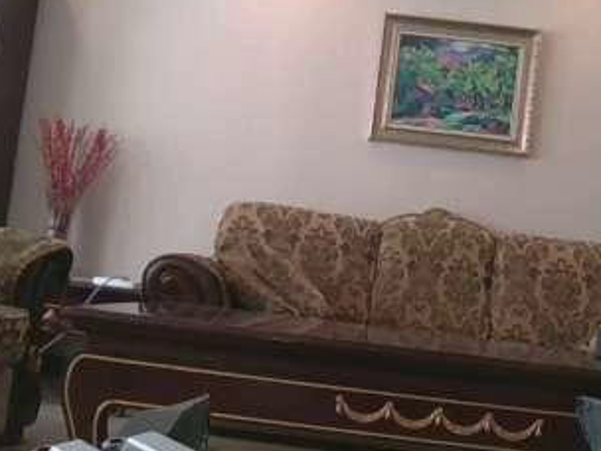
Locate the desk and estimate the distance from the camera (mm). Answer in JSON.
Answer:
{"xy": [428, 370], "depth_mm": 1653}

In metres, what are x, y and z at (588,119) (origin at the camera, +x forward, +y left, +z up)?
(3.738, -1.423, 0.524)

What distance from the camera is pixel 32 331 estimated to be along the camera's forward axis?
2430mm

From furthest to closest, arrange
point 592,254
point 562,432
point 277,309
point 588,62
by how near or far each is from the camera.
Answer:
point 588,62
point 592,254
point 277,309
point 562,432

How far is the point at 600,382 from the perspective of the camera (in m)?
1.60

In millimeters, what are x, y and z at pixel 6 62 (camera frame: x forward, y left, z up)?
(3836, 1405, 785)

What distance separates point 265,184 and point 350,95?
0.61m

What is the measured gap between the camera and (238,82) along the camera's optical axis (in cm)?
395.2

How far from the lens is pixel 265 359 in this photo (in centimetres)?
169.5

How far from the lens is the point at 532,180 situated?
12.288 feet

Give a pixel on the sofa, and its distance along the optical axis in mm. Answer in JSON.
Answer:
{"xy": [428, 277], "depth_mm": 3452}

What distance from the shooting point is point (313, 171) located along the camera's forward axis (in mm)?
3873

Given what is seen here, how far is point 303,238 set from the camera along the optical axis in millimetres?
3544

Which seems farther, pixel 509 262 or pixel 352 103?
pixel 352 103

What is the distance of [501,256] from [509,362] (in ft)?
6.26

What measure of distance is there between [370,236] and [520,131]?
3.100 ft

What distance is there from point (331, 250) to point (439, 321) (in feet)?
1.95

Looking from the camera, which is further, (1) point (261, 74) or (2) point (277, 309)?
(1) point (261, 74)

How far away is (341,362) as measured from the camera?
1.68 meters
